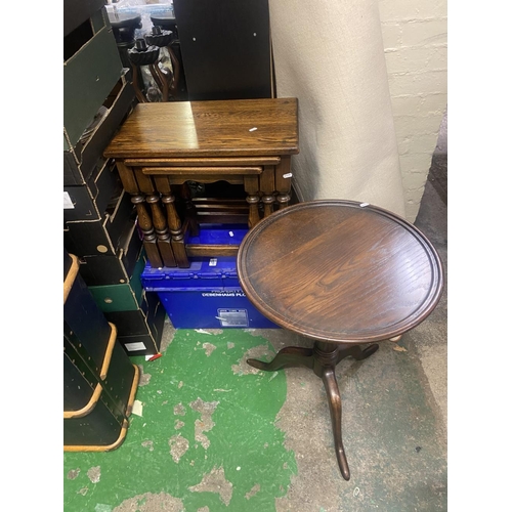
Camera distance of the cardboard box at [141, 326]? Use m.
1.54
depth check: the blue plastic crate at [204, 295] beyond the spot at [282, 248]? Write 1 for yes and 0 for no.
1
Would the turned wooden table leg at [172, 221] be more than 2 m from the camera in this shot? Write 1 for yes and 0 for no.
0
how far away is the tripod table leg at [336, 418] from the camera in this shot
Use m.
1.36
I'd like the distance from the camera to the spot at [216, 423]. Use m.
1.47
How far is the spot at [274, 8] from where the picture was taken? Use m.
1.36
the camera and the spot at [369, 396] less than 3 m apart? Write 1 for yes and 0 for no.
1
